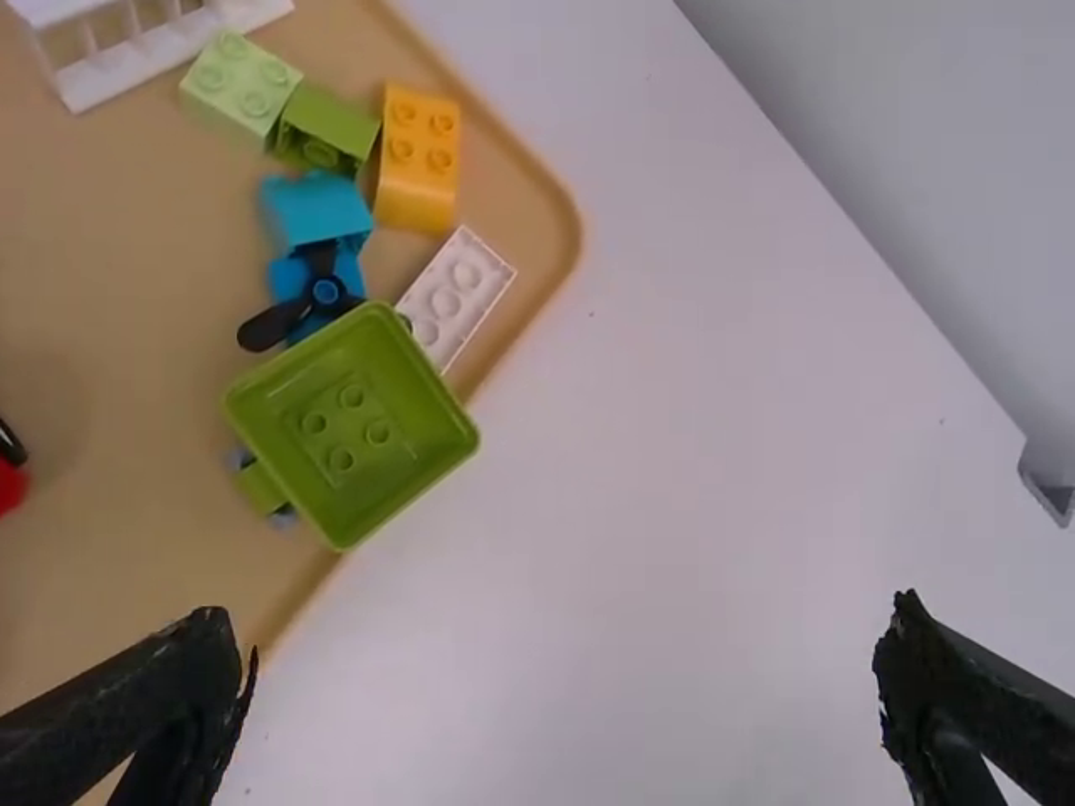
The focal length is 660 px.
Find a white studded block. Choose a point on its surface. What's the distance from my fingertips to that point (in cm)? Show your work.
Where the fingertips would meet: at (555, 647), depth ≈ 9.5 cm
White studded block: at (454, 301), depth ≈ 27.8 cm
Forward = object depth − fingertip depth = 27.8 − 9.5 = 18.3 cm
Right of the fingertips ≈ -4.2 cm
Down from the fingertips ≈ -8.0 cm
Distance = √(forward² + right² + down²) = √(18.3² + (-4.2)² + (-8.0)²) = 20.4 cm
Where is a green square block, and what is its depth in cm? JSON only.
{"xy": [348, 430], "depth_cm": 23.8}
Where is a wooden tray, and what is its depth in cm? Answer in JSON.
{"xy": [546, 178], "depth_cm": 30.8}
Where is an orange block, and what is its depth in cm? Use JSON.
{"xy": [417, 162], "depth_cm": 26.8}
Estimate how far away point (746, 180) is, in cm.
37.9
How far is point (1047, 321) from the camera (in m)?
0.41
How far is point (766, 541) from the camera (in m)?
0.35
